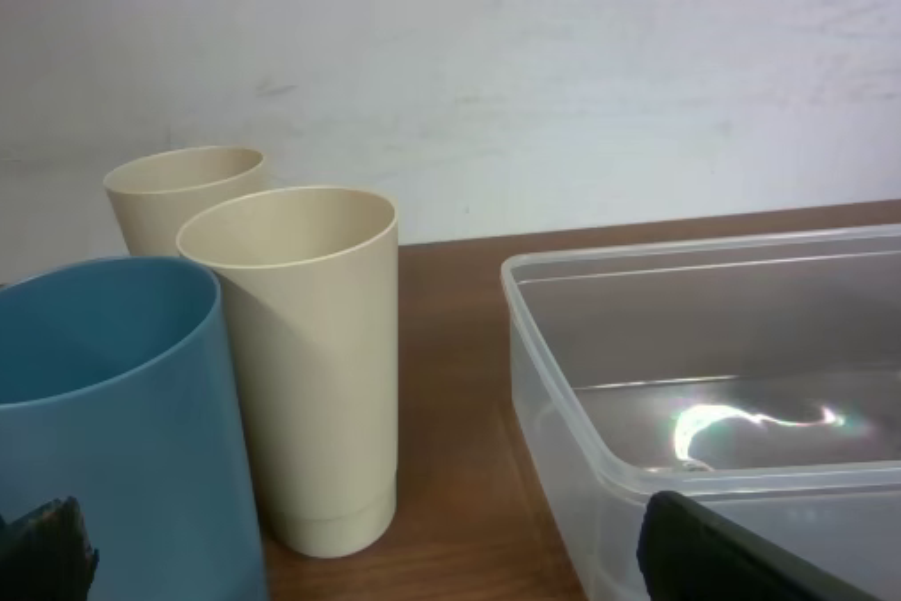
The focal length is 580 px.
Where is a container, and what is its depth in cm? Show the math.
Pixel: (295, 246)
Edges: (287, 189), (287, 544)
Size in the image = 544 - 189 = 355 px
Physical size ~ 18.0 cm
Depth = focal length * physical size / size in the image = 580 * 18.0 / 355 = 29.4 cm
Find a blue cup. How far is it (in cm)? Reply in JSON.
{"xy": [75, 406], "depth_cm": 15.9}
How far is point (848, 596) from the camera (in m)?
0.061
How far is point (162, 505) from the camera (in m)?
0.183
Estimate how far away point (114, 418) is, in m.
0.165
